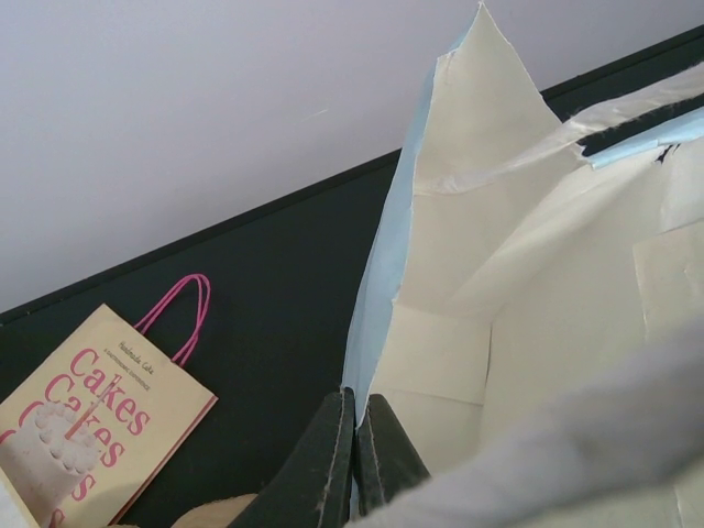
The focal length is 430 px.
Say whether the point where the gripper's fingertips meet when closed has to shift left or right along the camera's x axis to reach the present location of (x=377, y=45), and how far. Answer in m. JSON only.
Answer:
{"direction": "right", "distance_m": 0.026}

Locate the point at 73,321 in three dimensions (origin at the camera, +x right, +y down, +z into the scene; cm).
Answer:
(-34.8, 6.9, 53.0)

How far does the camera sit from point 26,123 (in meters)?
0.412

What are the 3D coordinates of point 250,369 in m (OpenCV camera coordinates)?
(-0.104, 0.104, 0.436)

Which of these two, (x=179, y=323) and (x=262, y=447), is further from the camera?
(x=179, y=323)

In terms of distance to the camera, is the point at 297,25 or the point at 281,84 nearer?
the point at 297,25

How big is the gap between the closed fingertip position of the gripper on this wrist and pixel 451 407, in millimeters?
205

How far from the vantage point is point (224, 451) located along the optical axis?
394 mm

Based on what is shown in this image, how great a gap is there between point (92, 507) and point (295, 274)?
11.37 inches

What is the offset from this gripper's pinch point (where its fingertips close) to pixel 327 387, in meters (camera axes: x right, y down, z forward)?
(-0.025, 0.082, 0.313)

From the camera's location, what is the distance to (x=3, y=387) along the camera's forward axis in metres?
0.496

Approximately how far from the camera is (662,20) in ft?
1.866

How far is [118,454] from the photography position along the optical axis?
0.407 m

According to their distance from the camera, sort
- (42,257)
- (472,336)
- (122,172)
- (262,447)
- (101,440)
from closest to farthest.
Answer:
(472,336) < (262,447) < (101,440) < (122,172) < (42,257)

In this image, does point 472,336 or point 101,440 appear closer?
point 472,336

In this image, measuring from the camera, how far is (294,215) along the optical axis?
21.40 inches

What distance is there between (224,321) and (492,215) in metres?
0.356

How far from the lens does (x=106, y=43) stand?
1.254 ft

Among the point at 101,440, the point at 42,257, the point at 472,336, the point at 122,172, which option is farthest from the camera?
the point at 42,257

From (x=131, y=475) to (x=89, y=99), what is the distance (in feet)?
1.179

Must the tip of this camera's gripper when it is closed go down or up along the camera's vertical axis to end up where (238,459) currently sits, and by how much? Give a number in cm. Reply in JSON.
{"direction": "down", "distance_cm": 14.1}

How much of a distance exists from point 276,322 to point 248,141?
21.6cm

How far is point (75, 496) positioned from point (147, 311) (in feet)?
0.646

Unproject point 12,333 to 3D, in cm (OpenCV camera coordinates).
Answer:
(-43.3, 8.6, 54.1)

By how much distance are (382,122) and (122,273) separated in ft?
1.272

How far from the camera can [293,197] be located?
1.849 ft

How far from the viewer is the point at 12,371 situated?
507 millimetres
